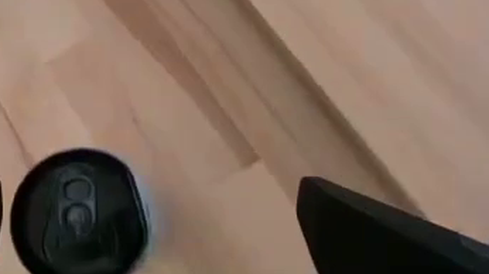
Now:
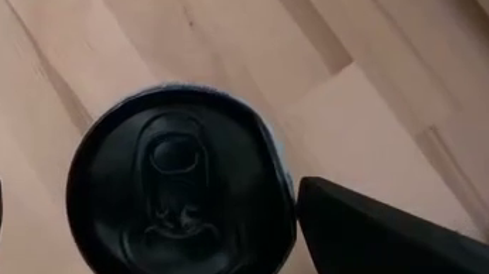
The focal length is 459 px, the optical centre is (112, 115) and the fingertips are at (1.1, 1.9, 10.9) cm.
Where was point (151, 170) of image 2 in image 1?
[63, 202]
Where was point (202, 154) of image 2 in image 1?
[94, 188]
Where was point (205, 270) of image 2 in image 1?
[94, 266]
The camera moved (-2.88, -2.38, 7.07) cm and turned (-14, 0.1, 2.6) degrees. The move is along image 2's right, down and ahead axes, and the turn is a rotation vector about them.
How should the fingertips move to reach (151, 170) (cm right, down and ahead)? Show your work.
In image 1: (63, 202)
Lens distortion: small
Corrected for the turn = (63, 202) rotated by (14, -0.1, -2.6) degrees = (64, 91)
Disparity in x = 64 - 151 = -87 px
Pixels from centre = 64 - 112 = -48 px
Depth = (focal length · move right - pixels from centre · move ahead) / disparity = (459 · (-2.88) - (-48) · 7.07) / (-87) = (-1321.92 - (-339.36)) / (-87) = -982.56 / (-87) = 11.3 cm
Right of the camera = (x - centre x) · depth / focal length = (151 - 112) · 11.3 / 459 = 1.0 cm
Down from the camera = (y - centre y) · depth / focal length = (170 - 115) · 11.3 / 459 = 1.4 cm
From the fingertips = (right, down, depth) - fingertips = (1.0, 1.4, 11.3) - (1.1, 1.9, 10.9) = (-0.1, -0.5, 0.4) cm
Between the fingers? maybe
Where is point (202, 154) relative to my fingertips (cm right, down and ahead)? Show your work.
In image 1: (94, 188)
Lens distortion: small
Corrected for the turn = (94, 188) rotated by (14, -0.1, -2.6) degrees = (94, 76)
Disparity in x = 94 - 202 = -108 px
Pixels from centre = 94 - 112 = -18 px
Depth = (focal length · move right - pixels from centre · move ahead) / disparity = (459 · (-2.88) - (-18) · 7.07) / (-108) = (-1321.92 - (-127.26)) / (-108) = -1194.66 / (-108) = 11.1 cm
Right of the camera = (x - centre x) · depth / focal length = (202 - 112) · 11.1 / 459 = 2.2 cm
Down from the camera = (y - centre y) · depth / focal length = (154 - 115) · 11.1 / 459 = 0.9 cm
From the fingertips = (right, down, depth) - fingertips = (2.2, 0.9, 11.1) - (1.1, 1.9, 10.9) = (1.1, -1.0, 0.2) cm
Between the fingers? yes
